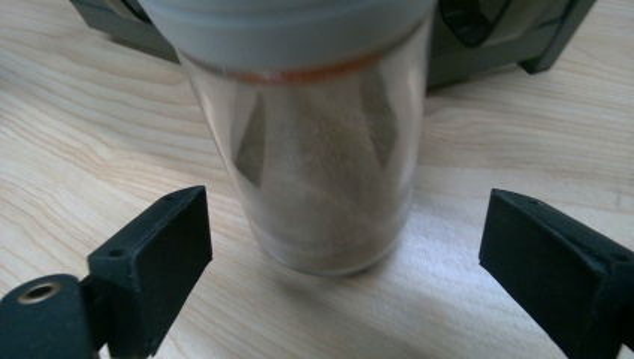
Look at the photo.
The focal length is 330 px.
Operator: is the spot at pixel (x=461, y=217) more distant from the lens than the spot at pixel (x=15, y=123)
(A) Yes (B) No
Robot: B
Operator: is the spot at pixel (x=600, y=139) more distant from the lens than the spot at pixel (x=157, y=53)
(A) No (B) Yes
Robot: A
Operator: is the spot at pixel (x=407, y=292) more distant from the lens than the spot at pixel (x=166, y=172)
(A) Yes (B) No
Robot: B
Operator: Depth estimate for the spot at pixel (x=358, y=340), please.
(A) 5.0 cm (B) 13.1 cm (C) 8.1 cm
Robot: B
